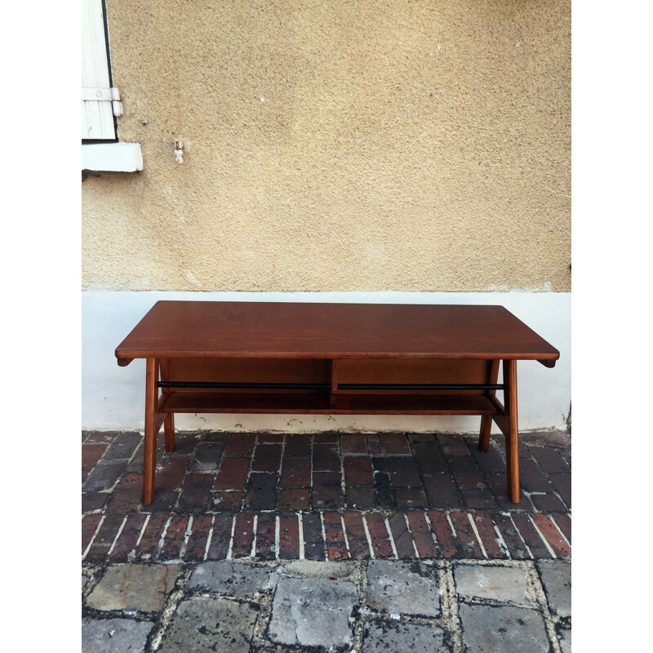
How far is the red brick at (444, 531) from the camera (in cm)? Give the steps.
Opposite edges: (435, 511), (452, 557)
Actual size ≈ 21.6 cm
Size in pixels = √((452 − 435)² + (557 − 511)²) = 49 px
Focal length ≈ 510 px
Depth = focal length × actual size ÷ size in pixels = 510 × 21.6 ÷ 49 = 224.8 cm
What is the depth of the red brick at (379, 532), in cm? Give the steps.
Opposite edges: (373, 513), (384, 558)
Actual size ≈ 20.3 cm
Size in pixels = √((384 − 373)² + (558 − 513)²) = 46 px
Depth = focal length × actual size ÷ size in pixels = 510 × 20.3 ÷ 46 = 225.1 cm
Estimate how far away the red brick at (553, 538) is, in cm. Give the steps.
Opposite edges: (539, 513), (565, 557)
Actual size ≈ 23.0 cm
Size in pixels = √((565 − 539)² + (557 − 513)²) = 51 px
Depth = focal length × actual size ÷ size in pixels = 510 × 23.0 ÷ 51 = 230.0 cm
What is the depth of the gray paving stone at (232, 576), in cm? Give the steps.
Opposite edges: (191, 575), (275, 582)
Actual size ≈ 33.2 cm
Size in pixels = √((275 − 191)² + (582 − 575)²) = 84 px
Depth = focal length × actual size ÷ size in pixels = 510 × 33.2 ÷ 84 = 201.6 cm
